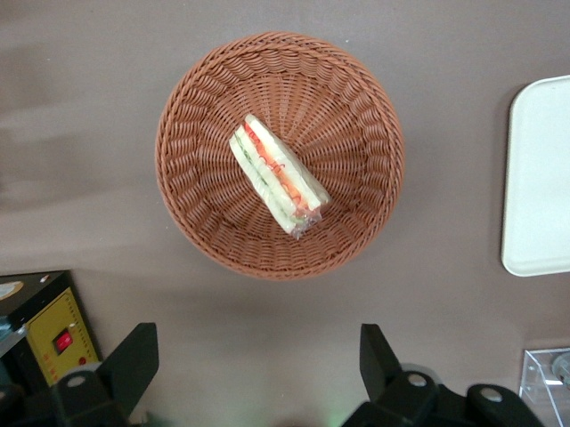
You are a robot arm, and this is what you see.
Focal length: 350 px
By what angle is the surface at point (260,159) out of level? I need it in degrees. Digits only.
48
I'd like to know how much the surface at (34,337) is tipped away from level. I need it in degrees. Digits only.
90
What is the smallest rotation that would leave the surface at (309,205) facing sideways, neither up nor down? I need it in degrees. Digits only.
66
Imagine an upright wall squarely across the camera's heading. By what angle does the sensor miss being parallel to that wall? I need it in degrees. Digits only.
70
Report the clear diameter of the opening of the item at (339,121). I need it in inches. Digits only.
11
